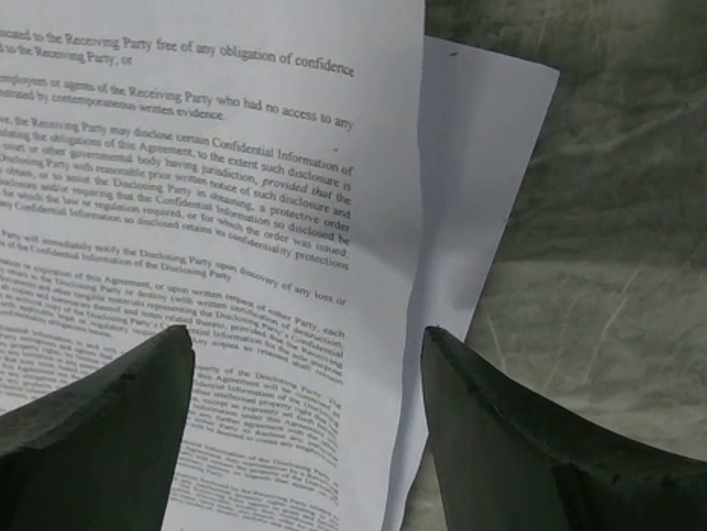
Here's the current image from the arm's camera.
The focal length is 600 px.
| the spot at pixel (644,213) depth estimate (mm) | 152 |
| the spot at pixel (305,72) range from camera (mm) | 151 |
| range the spot at pixel (644,213) to the spot at pixel (323,59) (mm) | 89 |
| depth to the spot at pixel (245,135) (mm) | 165 |
